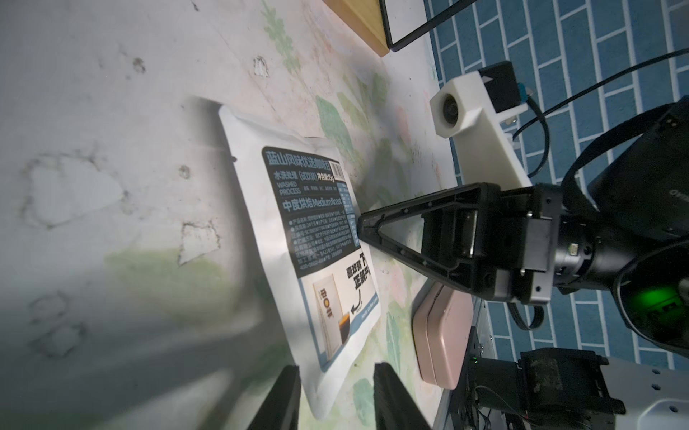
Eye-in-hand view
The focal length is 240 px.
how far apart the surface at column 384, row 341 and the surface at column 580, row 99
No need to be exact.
59 centimetres

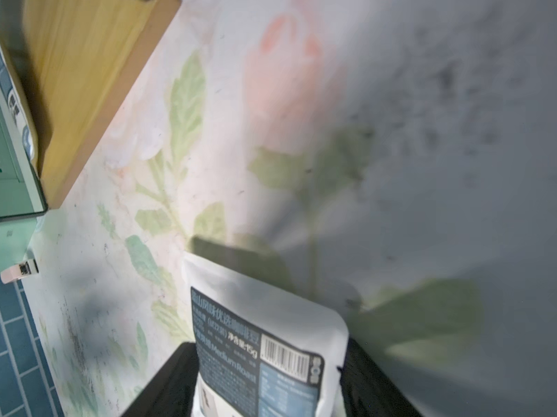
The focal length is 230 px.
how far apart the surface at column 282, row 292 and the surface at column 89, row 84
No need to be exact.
19 centimetres

